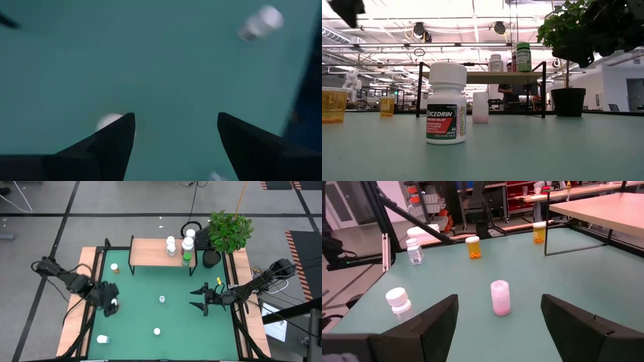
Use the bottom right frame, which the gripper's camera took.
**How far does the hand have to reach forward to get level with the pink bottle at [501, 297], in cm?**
About 15.5cm

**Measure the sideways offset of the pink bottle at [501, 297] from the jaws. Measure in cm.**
Right by 2.0cm

